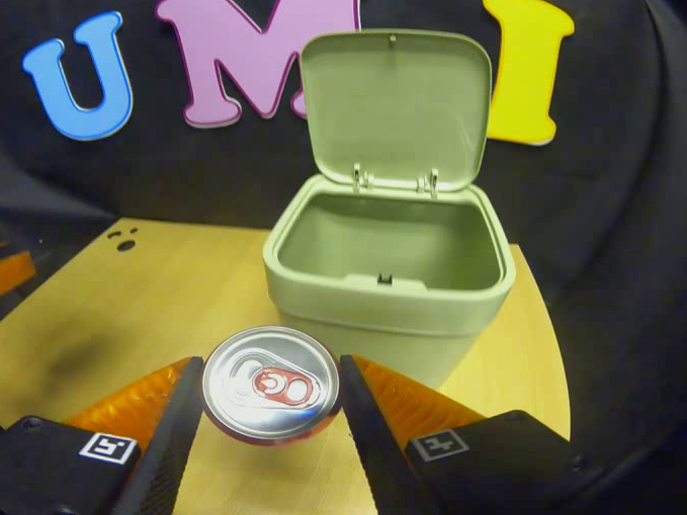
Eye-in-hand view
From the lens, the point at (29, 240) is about 26 inches away.
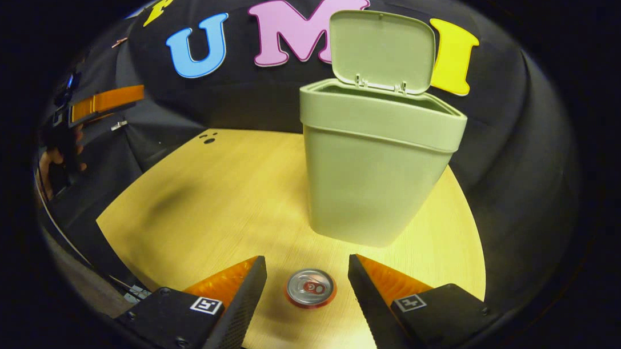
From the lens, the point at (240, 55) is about 17 inches away.
